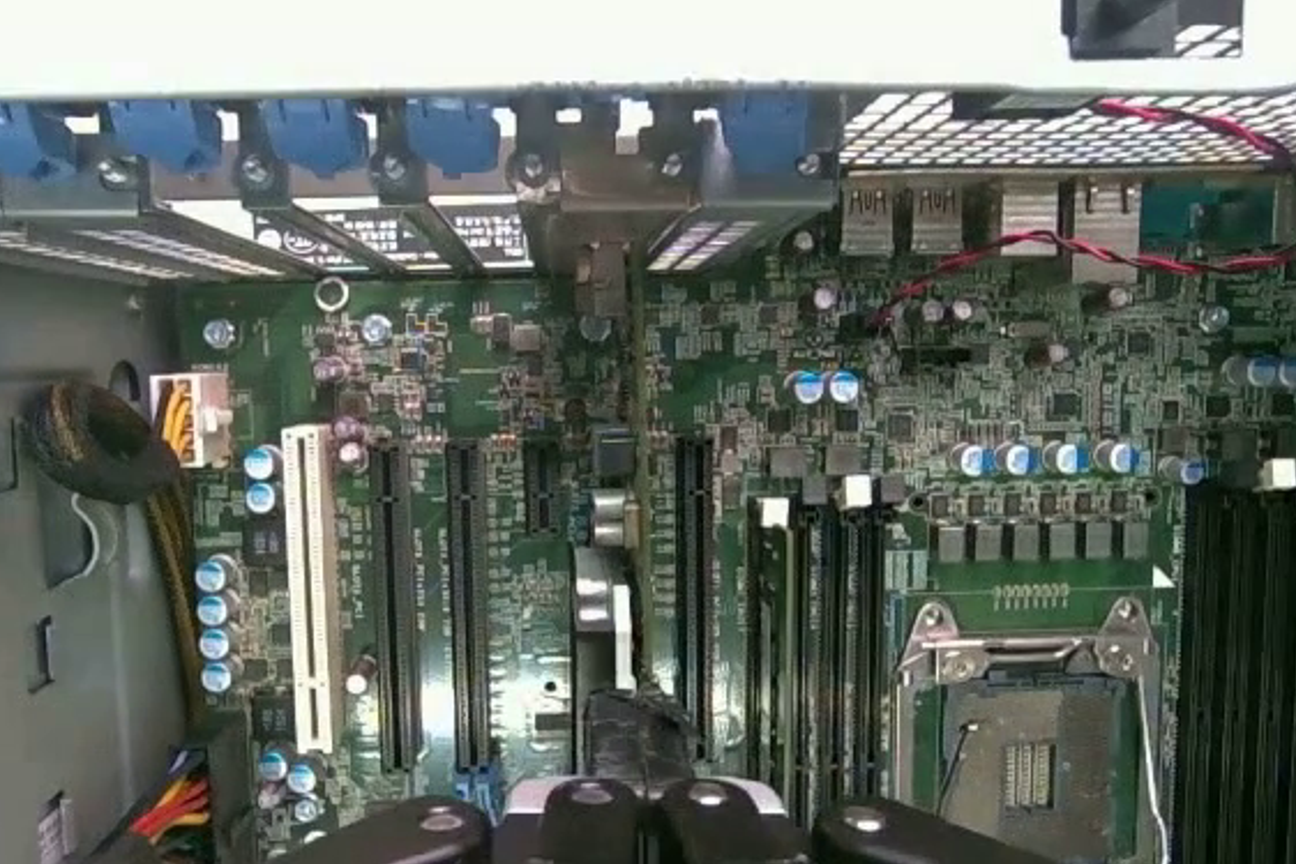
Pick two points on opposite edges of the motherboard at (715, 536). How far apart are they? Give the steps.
Real size ≈ 27.8 cm
Opposite edges: (196, 511), (1197, 560)
Size in the image = √((1197 − 196)² + (560 − 511)²) = 1002 px
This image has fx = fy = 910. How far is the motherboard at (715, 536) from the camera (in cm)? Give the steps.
Depth = focal length × real size / size in the image = 910 × 27.8 / 1002 = 25.2 cm
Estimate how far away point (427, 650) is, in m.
0.248
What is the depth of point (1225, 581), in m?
0.253
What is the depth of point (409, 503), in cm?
24.5
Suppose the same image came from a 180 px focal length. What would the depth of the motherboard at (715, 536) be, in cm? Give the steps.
Depth = focal length × real size / size in the image = 180 × 27.8 / 1002 = 5.0 cm
